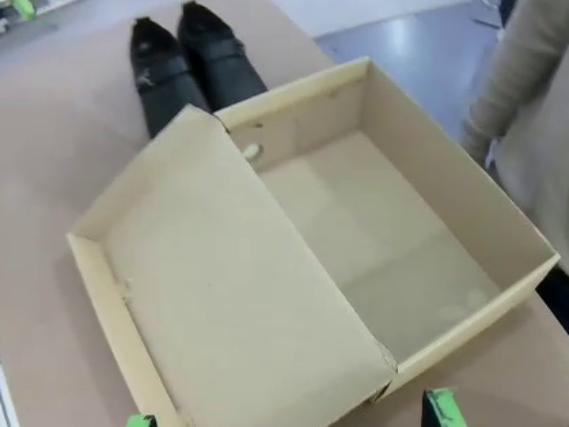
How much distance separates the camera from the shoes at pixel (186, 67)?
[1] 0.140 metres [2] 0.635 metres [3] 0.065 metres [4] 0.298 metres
[2] 0.635 metres
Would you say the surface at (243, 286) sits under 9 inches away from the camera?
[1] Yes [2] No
[2] No
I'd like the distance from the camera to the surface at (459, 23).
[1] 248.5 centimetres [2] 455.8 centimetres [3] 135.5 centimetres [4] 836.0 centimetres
[1] 248.5 centimetres
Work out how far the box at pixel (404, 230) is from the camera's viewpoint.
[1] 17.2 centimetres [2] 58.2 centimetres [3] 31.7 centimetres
[2] 58.2 centimetres
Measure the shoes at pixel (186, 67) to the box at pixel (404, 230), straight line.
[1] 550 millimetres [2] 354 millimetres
[2] 354 millimetres
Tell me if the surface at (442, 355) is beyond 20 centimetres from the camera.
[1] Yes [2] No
[1] Yes
